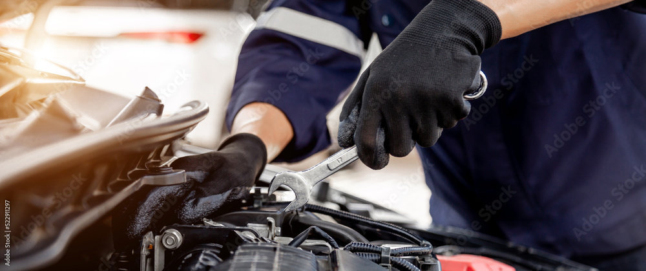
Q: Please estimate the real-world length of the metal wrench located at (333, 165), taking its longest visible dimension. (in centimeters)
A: 22.0 centimetres.
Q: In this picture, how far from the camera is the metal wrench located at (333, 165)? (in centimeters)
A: 52.8 centimetres.
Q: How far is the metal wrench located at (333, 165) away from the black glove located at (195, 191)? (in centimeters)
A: 12.3 centimetres.
